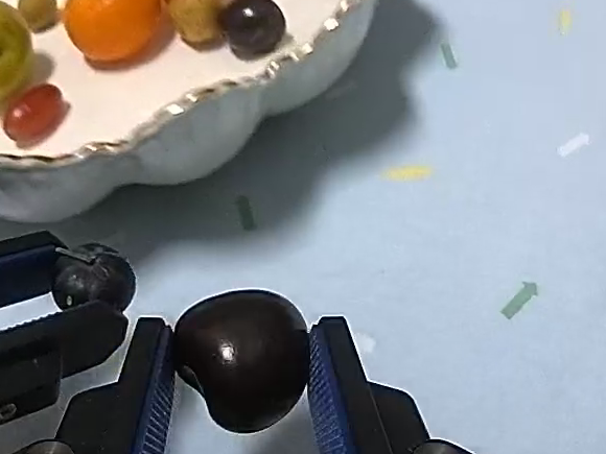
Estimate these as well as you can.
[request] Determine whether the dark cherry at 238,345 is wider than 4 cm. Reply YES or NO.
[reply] NO
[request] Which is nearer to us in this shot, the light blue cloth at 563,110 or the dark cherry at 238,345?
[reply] dark cherry
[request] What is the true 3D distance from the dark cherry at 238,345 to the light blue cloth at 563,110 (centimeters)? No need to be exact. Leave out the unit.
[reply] 17
